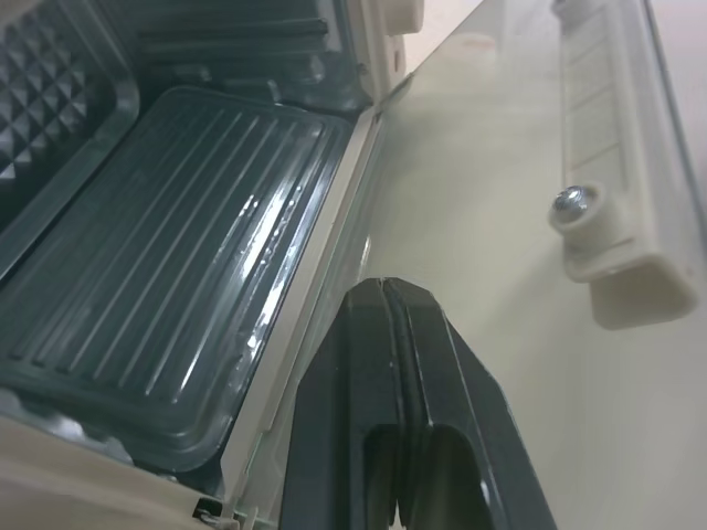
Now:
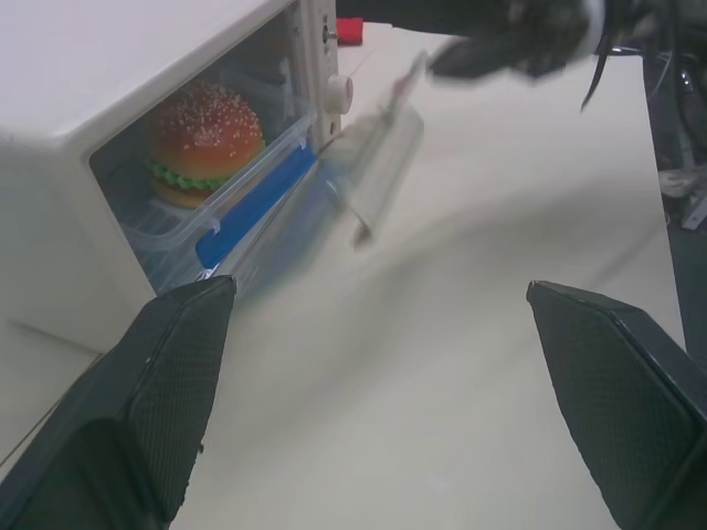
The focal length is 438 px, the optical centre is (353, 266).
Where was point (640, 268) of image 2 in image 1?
out of view
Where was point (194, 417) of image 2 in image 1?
on the gripper
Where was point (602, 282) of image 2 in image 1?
out of view
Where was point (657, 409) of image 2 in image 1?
on the gripper
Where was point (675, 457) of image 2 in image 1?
on the gripper
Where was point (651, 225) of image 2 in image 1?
out of view
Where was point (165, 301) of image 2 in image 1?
on the gripper
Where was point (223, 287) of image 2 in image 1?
on the gripper
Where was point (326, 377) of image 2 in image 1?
out of view
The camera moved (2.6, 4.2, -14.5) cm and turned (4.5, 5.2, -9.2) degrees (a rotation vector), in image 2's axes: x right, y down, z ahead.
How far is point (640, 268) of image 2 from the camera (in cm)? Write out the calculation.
In image 1: out of view, so can't triangulate
Depth by eye ~ 34.3 cm
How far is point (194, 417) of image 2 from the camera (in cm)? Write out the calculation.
In image 1: it moves with the camera, so can't triangulate
Depth by eye ~ 7.6 cm
